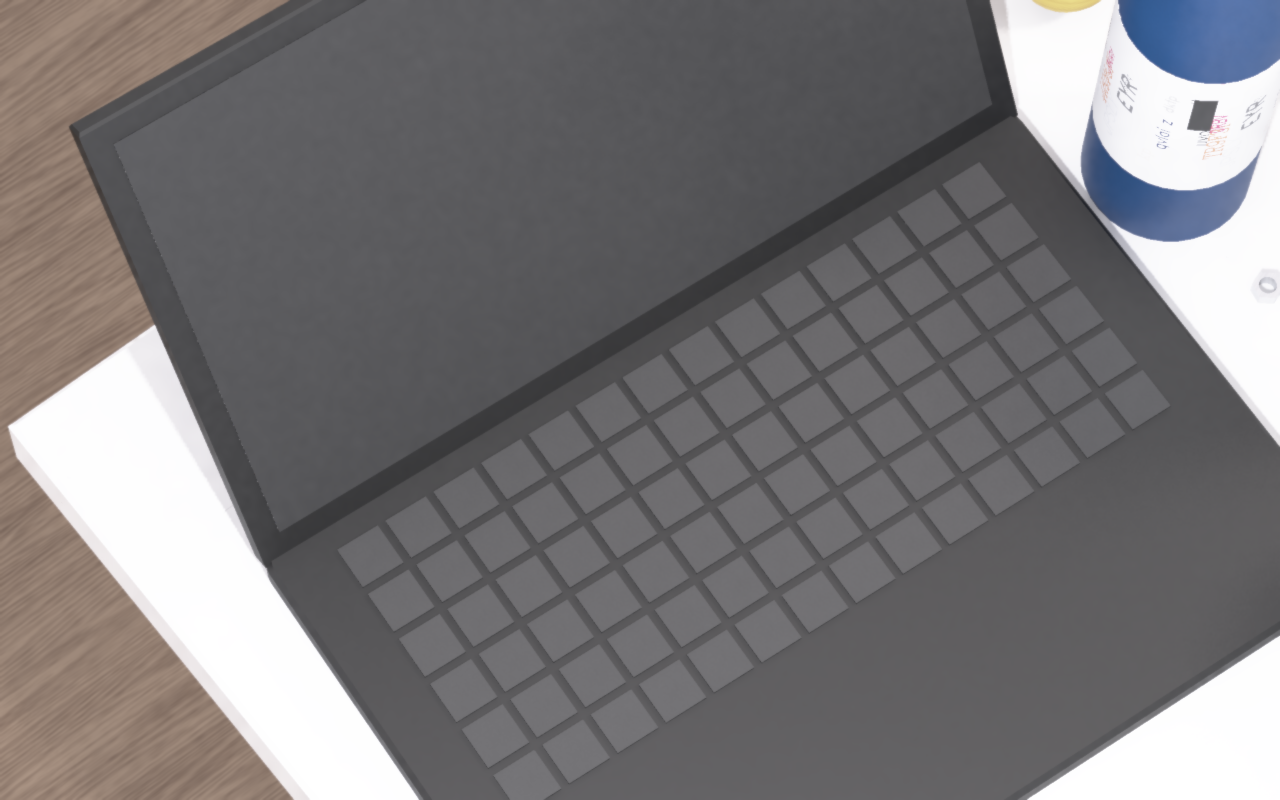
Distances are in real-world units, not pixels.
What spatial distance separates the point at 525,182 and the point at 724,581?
0.487 ft

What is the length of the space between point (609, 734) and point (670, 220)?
0.575ft

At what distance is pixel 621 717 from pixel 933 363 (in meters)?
0.166

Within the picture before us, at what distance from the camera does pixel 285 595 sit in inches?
57.51

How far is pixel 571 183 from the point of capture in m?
1.449

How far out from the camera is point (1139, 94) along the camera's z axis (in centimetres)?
145.1

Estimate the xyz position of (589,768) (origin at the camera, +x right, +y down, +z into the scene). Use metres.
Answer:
(-0.016, 0.120, 1.435)

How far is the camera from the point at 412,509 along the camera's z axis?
147.1 cm

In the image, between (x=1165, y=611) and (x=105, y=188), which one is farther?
(x=1165, y=611)

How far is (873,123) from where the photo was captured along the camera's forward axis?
59.24 inches

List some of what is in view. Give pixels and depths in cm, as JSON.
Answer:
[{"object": "laptop", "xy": [689, 395], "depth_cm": 149.1}]

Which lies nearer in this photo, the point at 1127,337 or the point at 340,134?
the point at 340,134

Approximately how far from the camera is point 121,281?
227.6 cm

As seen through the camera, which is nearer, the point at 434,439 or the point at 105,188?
the point at 105,188

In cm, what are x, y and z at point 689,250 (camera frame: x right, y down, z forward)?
(1.7, -5.1, 149.0)

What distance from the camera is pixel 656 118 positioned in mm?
1454

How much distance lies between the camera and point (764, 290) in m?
1.508

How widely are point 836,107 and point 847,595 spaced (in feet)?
0.547
